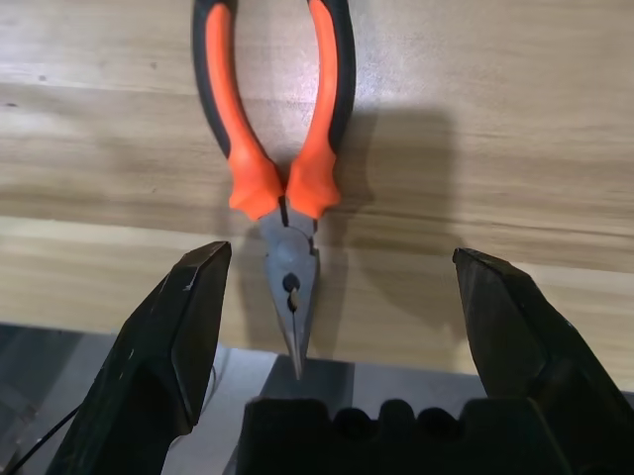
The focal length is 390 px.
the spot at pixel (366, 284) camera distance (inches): 6.7
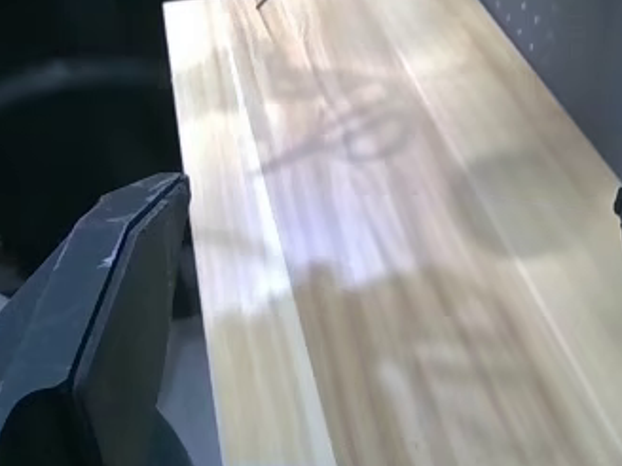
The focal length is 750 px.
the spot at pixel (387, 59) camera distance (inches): 24.3
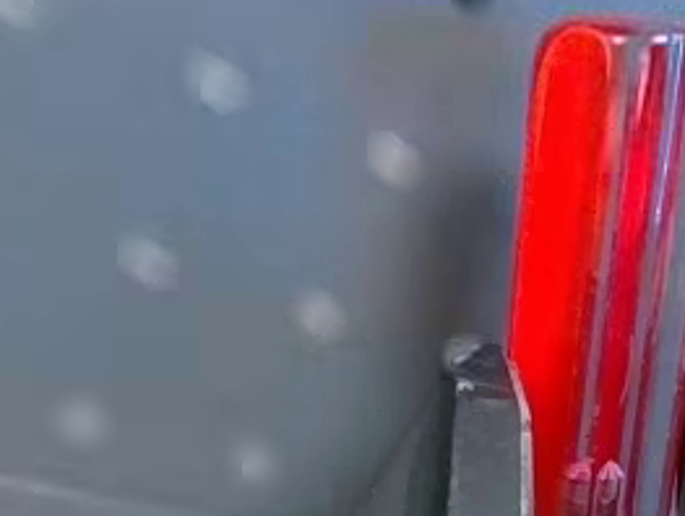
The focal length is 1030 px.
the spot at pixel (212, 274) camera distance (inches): 5.7
